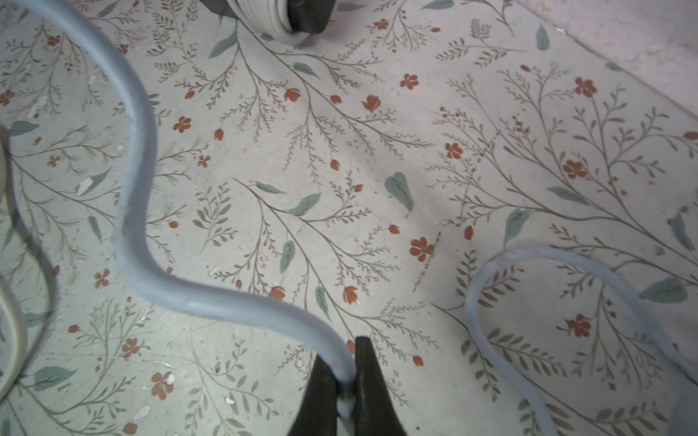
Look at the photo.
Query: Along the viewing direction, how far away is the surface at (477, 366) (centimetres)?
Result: It's about 15.7 centimetres away.
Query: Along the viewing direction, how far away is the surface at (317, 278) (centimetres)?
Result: It's about 18.0 centimetres away.
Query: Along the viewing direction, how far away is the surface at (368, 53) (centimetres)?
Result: It's about 23.6 centimetres away.
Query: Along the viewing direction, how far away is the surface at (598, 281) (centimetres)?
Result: It's about 16.6 centimetres away.
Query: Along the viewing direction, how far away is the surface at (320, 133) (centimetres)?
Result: It's about 21.5 centimetres away.
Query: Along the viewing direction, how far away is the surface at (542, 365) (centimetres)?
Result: It's about 15.5 centimetres away.
